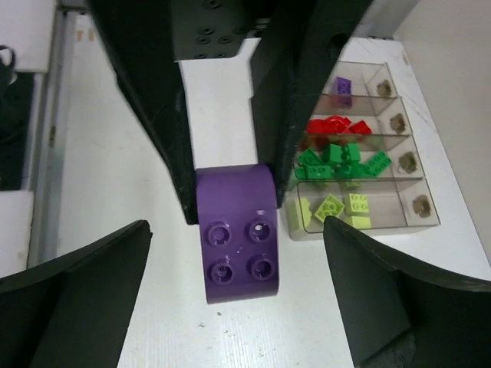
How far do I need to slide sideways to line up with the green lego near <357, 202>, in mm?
Close to 187 mm right.

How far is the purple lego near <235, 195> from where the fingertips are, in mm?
The gap is 33 mm.

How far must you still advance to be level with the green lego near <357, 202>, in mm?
Close to 216 mm.

